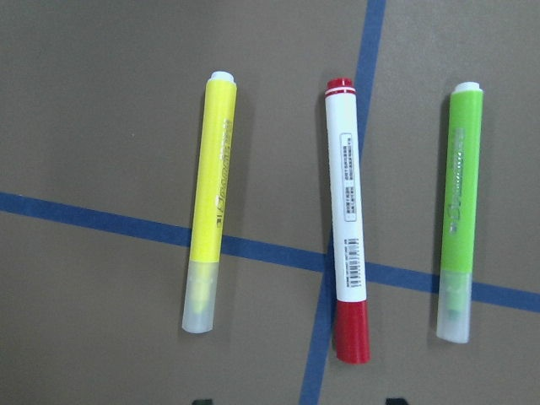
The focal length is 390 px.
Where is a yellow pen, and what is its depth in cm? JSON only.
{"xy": [220, 96], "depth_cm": 19.8}
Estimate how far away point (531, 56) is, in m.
0.211
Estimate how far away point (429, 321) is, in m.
0.208
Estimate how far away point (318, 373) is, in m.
0.207
